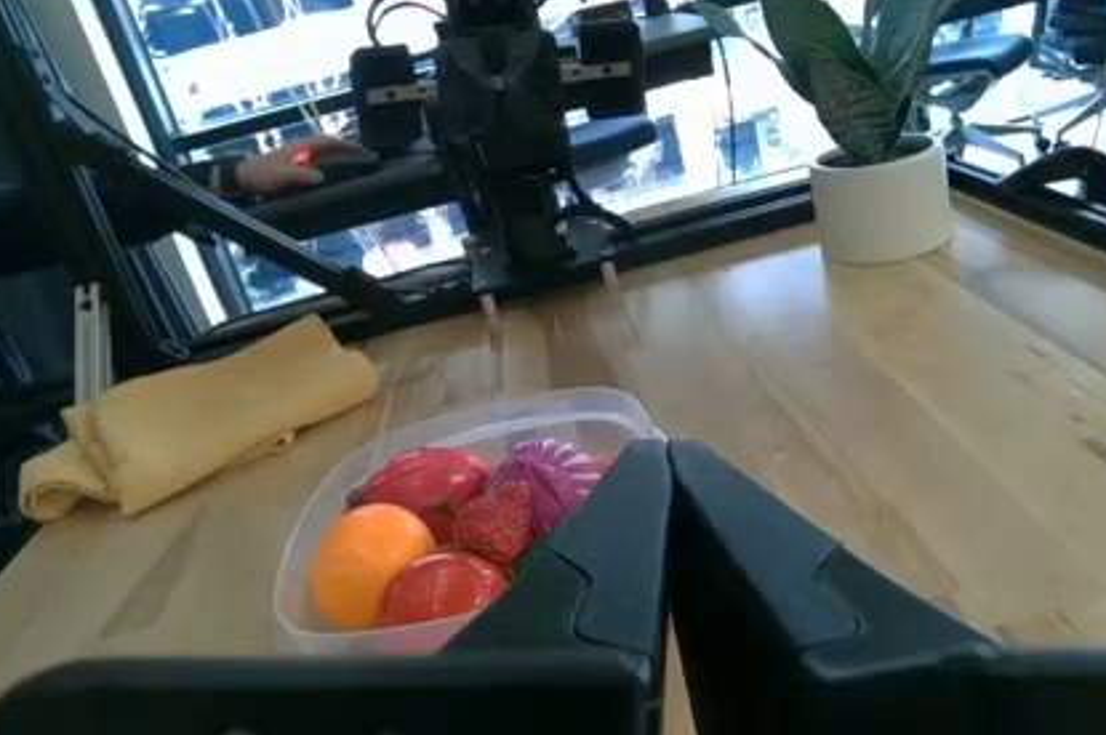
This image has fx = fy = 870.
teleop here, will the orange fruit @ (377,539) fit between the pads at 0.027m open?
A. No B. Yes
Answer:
A
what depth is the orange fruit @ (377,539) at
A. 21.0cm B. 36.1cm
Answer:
B
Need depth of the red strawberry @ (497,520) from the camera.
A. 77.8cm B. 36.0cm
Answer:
B
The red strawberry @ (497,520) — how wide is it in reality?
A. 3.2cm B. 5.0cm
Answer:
A
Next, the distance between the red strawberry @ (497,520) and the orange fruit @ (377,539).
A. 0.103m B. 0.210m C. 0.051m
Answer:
C
